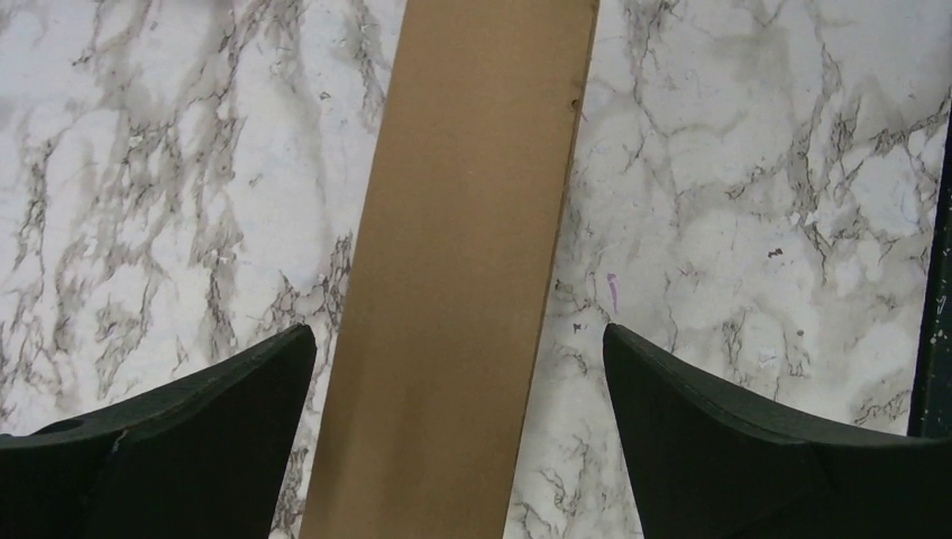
lateral move to align with the cardboard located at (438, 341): Left: 0.005 m.
camera depth of the cardboard: 0.146 m.
